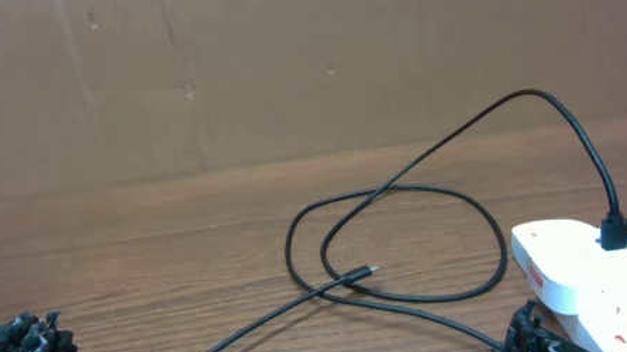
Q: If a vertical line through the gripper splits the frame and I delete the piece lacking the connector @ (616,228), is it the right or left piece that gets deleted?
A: left
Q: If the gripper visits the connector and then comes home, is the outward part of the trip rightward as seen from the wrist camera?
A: yes
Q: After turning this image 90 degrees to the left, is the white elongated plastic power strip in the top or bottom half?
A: top
